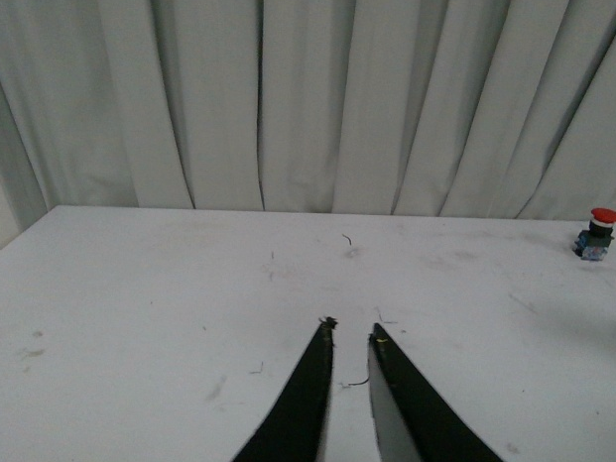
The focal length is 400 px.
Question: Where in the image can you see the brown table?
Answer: brown table not visible

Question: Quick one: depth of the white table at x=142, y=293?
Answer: around 49.8 cm

